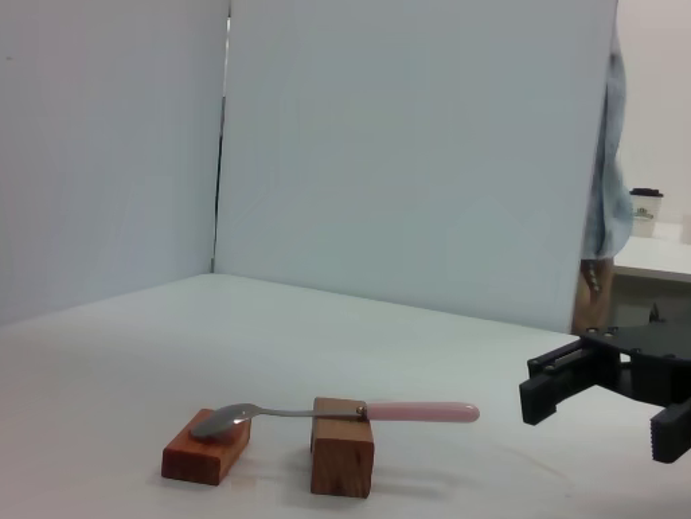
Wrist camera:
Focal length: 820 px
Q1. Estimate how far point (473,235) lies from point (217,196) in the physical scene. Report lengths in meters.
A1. 0.310m

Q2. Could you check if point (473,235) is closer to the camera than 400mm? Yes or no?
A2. No.

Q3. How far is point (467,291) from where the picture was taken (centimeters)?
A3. Point (467,291) sits about 88.3cm away.

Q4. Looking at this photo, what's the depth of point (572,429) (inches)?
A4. 21.7in from the camera.

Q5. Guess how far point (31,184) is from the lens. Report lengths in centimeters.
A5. It's roughly 66.5cm from the lens.

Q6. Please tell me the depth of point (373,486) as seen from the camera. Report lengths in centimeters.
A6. Roughly 43.1cm from the viewpoint.

